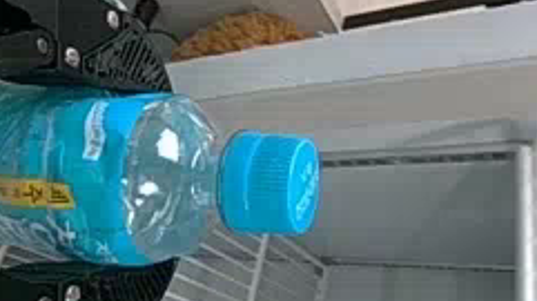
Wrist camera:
The width across the cap located at (268, 175) works out to 3.2 cm.
